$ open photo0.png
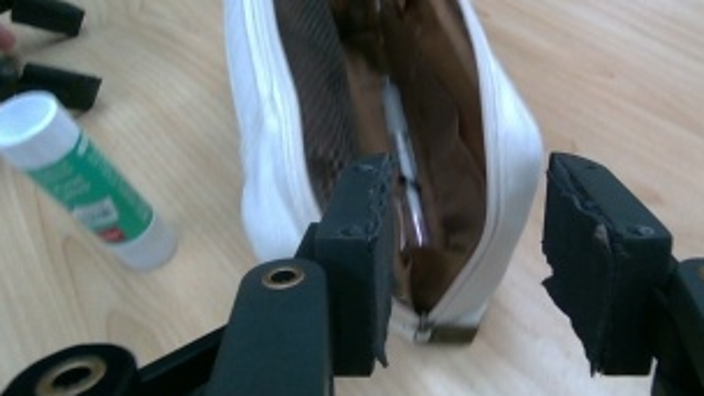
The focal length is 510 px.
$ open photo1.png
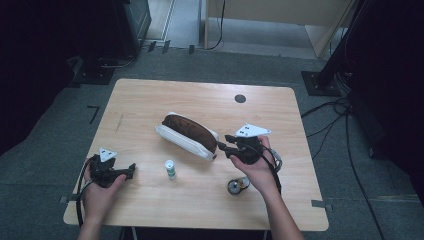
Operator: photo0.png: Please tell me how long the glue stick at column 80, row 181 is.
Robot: Around 3.8 inches.
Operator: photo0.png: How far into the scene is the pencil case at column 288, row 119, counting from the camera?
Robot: Around 6.3 inches.
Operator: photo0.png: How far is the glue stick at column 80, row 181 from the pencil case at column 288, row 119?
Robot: Around 3.9 inches.
